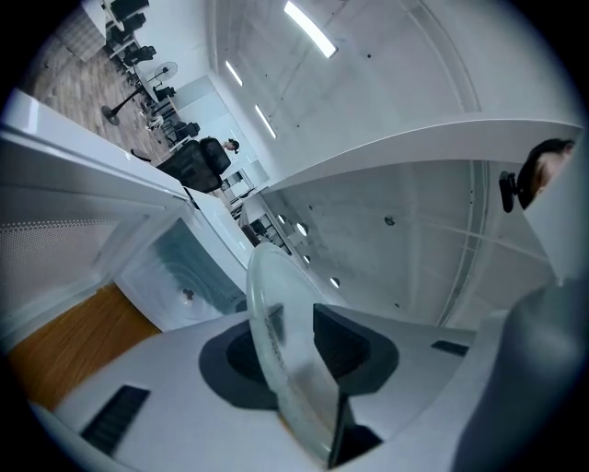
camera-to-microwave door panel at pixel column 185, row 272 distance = 0.33 metres
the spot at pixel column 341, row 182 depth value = 2.64 metres
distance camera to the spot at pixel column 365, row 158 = 1.03 metres
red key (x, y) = Red key not found
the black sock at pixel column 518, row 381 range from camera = Not found
